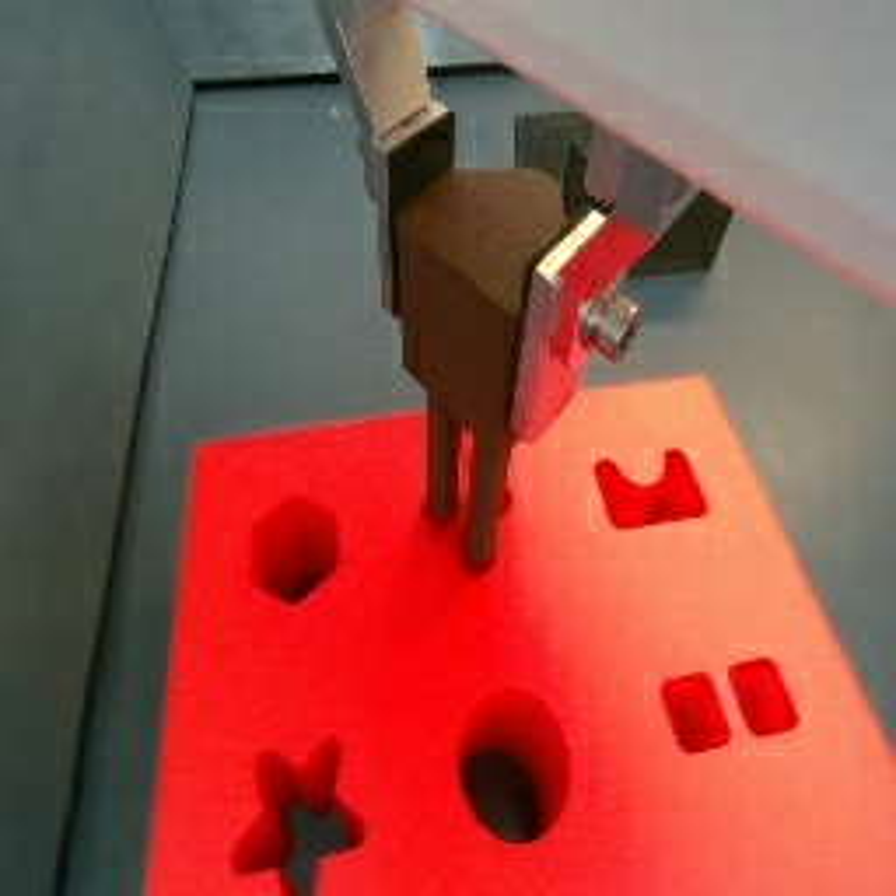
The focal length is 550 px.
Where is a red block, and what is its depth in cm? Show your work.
Location: (670, 691)
Opposite edges: (176, 638), (834, 638)
Apparent span = 834 - 176 = 658 px
Physical span ~ 23.1 cm
Distance from the camera = focal length * physical span / apparent span = 550 * 23.1 / 658 = 19.3 cm
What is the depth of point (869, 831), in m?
0.165
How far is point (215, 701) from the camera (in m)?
0.177
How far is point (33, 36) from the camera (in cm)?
32.0
